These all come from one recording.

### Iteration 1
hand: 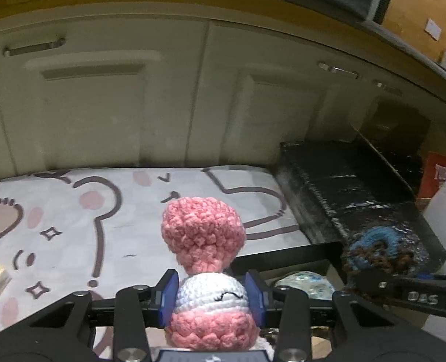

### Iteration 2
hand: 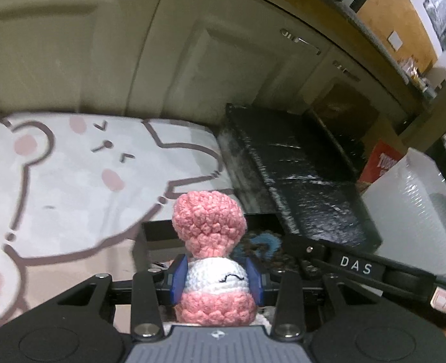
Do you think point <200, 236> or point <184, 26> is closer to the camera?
point <200, 236>
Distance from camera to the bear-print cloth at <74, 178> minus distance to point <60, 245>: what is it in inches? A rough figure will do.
3
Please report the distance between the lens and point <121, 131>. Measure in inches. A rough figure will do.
15
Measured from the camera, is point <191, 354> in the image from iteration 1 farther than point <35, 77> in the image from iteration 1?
No.
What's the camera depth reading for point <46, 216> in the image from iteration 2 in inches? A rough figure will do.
10
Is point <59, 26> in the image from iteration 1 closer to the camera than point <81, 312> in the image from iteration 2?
No.
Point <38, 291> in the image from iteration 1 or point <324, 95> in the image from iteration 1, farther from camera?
point <324, 95> in the image from iteration 1
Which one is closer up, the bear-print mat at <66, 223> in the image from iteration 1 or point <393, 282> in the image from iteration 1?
point <393, 282> in the image from iteration 1
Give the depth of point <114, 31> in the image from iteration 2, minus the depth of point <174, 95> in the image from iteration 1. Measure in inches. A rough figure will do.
-6
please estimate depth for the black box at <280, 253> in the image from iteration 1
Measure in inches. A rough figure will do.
14
